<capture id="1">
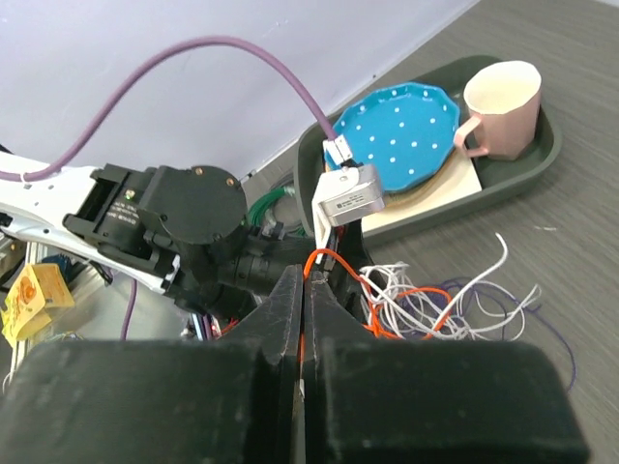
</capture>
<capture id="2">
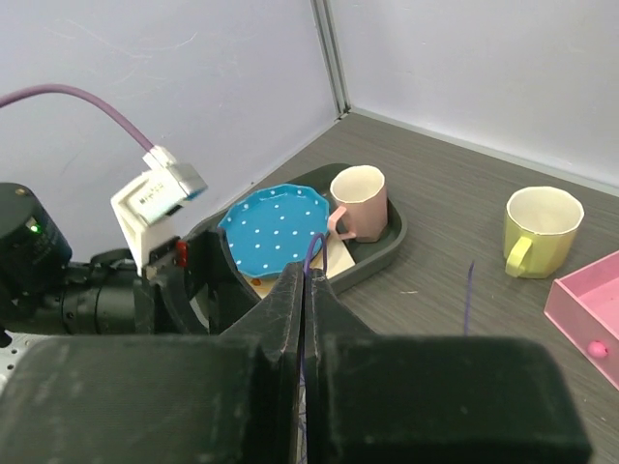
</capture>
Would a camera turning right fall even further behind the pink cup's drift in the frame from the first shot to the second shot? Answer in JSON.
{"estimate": "yes"}
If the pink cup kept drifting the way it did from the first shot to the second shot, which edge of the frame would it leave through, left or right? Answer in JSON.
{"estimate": "left"}
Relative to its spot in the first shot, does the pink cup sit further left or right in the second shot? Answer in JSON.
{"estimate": "left"}
